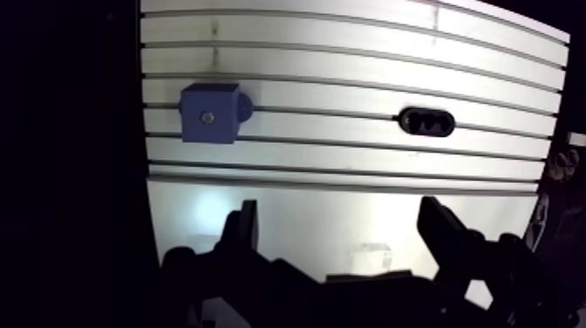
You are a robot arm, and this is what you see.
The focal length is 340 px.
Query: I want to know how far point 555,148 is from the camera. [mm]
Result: 1515 millimetres.
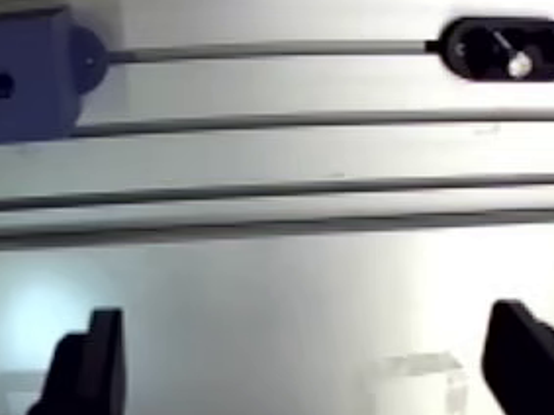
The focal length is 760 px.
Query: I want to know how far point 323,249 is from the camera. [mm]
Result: 545 millimetres.
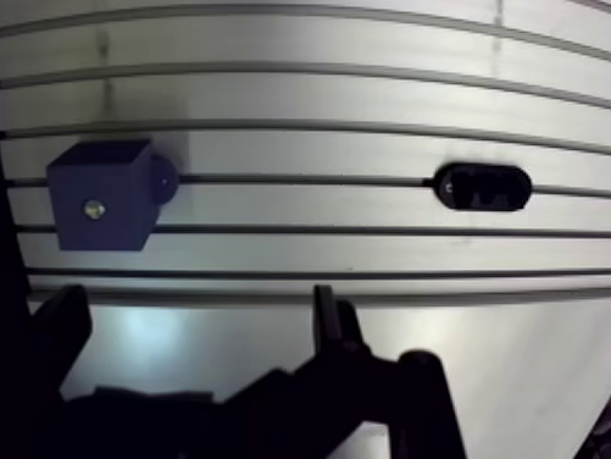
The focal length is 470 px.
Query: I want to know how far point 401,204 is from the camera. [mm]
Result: 438 millimetres.
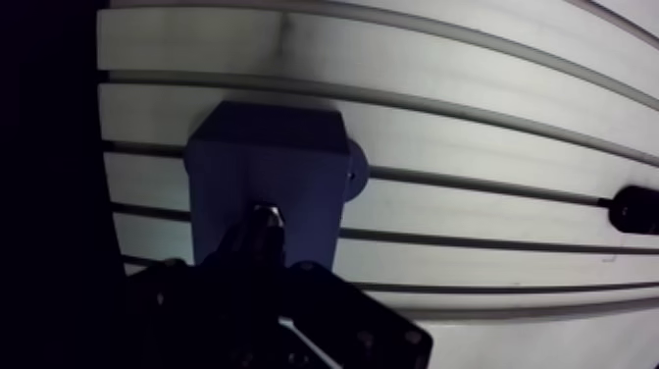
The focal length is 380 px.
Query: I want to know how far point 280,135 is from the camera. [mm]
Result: 178 millimetres.
